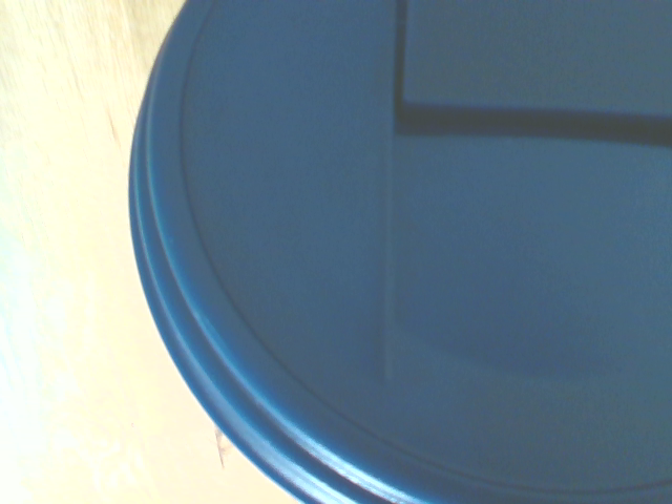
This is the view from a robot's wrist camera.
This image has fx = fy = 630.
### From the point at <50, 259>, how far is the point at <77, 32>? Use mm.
143 mm

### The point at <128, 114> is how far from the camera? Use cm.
34.7 cm

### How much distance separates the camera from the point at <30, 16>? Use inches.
12.4 in

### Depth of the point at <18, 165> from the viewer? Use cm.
35.6 cm

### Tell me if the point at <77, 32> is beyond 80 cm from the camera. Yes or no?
No

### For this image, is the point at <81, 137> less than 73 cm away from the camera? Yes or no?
Yes

